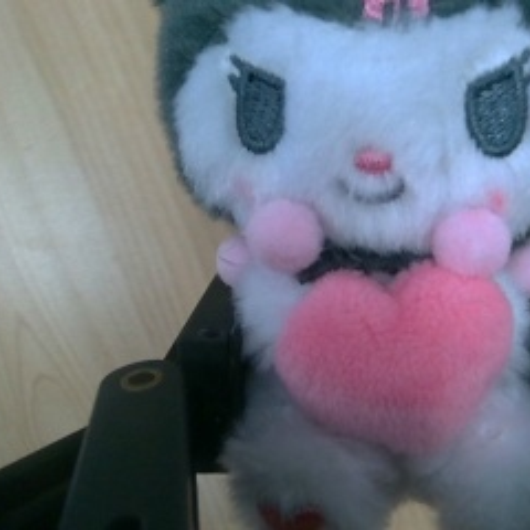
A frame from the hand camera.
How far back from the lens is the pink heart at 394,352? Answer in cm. 6.5 cm or so.
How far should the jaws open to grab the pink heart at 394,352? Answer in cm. Around 3.0 cm across.
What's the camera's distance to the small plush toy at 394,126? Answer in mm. About 64 mm.
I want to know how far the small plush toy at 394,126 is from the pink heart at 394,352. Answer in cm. approx 3.0 cm
